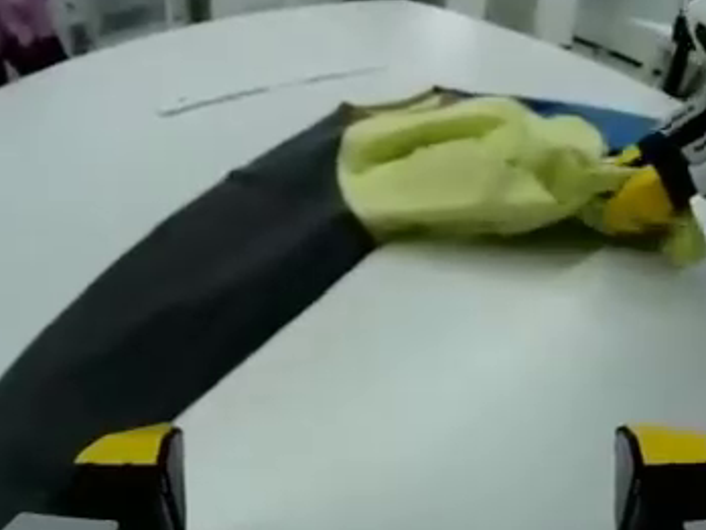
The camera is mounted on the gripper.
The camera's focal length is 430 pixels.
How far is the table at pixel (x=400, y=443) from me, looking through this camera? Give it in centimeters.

16.8 centimeters or so.

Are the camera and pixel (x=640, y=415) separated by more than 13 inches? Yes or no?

no

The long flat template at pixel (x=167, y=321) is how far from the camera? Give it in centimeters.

Somewhere near 21.8 centimeters.

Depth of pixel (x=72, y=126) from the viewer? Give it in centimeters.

It's about 45.6 centimeters away.

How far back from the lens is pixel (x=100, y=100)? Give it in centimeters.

Its depth is about 52.6 centimeters.

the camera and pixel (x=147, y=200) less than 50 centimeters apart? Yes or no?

yes

